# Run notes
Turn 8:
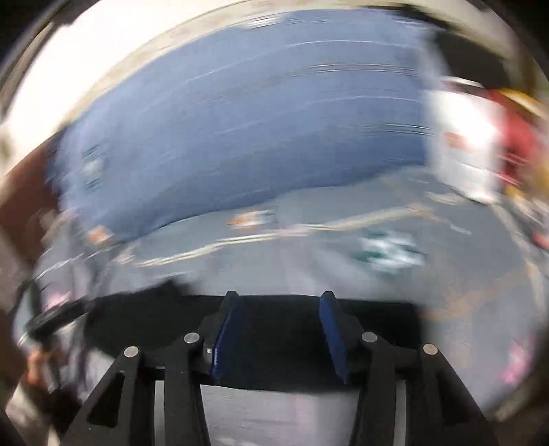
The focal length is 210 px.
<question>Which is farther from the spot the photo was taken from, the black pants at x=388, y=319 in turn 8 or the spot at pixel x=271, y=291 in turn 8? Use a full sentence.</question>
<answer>When the black pants at x=388, y=319 in turn 8 and the spot at pixel x=271, y=291 in turn 8 are compared by camera distance, the farther is the spot at pixel x=271, y=291 in turn 8.</answer>
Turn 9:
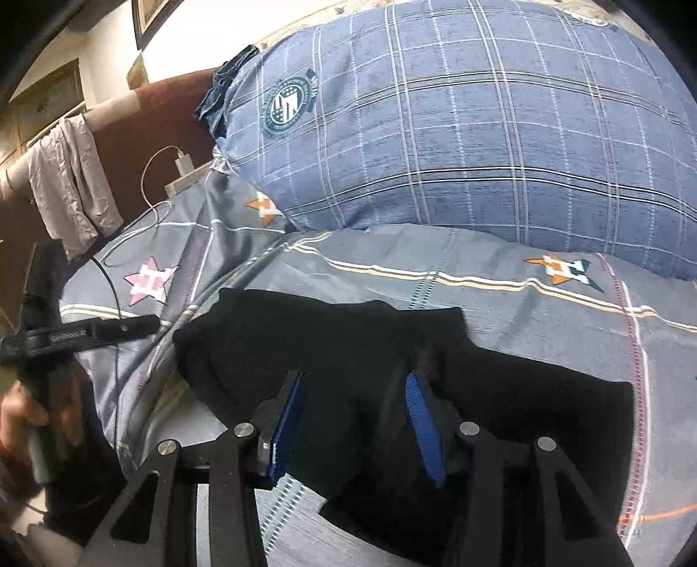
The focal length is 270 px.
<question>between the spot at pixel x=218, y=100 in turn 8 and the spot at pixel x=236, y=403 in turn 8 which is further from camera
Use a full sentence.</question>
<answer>Measured from the camera, the farther of the spot at pixel x=218, y=100 in turn 8 and the spot at pixel x=236, y=403 in turn 8 is the spot at pixel x=218, y=100 in turn 8.</answer>
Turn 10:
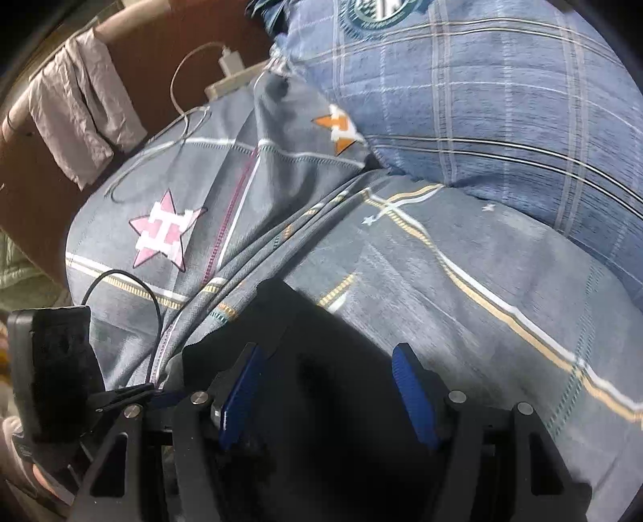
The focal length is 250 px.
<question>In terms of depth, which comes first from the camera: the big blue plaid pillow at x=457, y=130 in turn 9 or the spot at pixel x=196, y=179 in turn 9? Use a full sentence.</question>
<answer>Comparing the big blue plaid pillow at x=457, y=130 in turn 9 and the spot at pixel x=196, y=179 in turn 9, the smaller distance from the camera belongs to the big blue plaid pillow at x=457, y=130 in turn 9.</answer>
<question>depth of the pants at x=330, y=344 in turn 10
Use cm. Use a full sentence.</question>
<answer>The distance between the camera and the pants at x=330, y=344 in turn 10 comes out to 16.1 centimeters.</answer>
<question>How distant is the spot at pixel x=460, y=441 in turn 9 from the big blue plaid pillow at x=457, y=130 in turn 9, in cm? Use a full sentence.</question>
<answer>Measured in 3D, the distance from the big blue plaid pillow at x=457, y=130 in turn 9 to the spot at pixel x=460, y=441 in turn 9 is 40.0 centimeters.</answer>
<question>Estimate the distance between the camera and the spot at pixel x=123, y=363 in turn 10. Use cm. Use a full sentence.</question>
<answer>Relative to the camera, the spot at pixel x=123, y=363 in turn 10 sits at a depth of 21.2 centimeters.</answer>
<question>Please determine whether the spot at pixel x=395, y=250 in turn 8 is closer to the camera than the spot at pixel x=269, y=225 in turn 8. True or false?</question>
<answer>true</answer>
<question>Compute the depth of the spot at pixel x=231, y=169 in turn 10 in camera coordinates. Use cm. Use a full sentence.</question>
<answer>In camera coordinates, the spot at pixel x=231, y=169 in turn 10 has a depth of 27.3 centimeters.</answer>
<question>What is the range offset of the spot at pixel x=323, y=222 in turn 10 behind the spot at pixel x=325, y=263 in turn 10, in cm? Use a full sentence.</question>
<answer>The extra depth of the spot at pixel x=323, y=222 in turn 10 over the spot at pixel x=325, y=263 in turn 10 is 3.5 centimeters.</answer>
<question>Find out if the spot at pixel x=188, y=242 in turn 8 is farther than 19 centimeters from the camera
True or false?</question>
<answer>true</answer>
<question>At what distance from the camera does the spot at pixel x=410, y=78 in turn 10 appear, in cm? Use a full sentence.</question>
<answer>Relative to the camera, the spot at pixel x=410, y=78 in turn 10 sits at a depth of 20.8 centimeters.</answer>
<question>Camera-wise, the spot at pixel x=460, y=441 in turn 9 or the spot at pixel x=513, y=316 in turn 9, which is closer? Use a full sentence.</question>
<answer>When the spot at pixel x=460, y=441 in turn 9 and the spot at pixel x=513, y=316 in turn 9 are compared by distance to the camera, the closer is the spot at pixel x=460, y=441 in turn 9.</answer>
